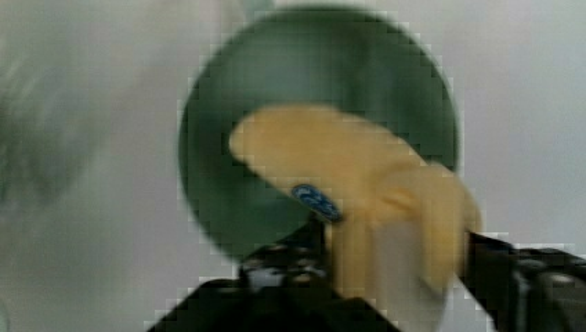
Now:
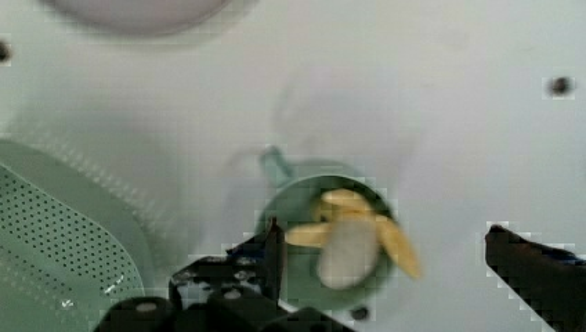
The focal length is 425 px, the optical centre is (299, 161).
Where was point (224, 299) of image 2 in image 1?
on the gripper
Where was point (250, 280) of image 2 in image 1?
on the gripper
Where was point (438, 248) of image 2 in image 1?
out of view
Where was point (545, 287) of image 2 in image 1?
on the gripper
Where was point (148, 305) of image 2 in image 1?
on the gripper
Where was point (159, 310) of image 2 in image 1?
on the gripper
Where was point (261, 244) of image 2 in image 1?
on the gripper
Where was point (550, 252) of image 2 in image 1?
on the gripper
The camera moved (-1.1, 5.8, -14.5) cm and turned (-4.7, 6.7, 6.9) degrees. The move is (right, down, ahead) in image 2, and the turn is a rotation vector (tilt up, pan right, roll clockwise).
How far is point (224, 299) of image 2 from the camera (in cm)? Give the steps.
Match in image 1: it moves with the camera, so can't triangulate
Depth ≈ 9.9 cm
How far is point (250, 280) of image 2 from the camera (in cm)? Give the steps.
Match in image 1: it moves with the camera, so can't triangulate
Depth ≈ 11.2 cm
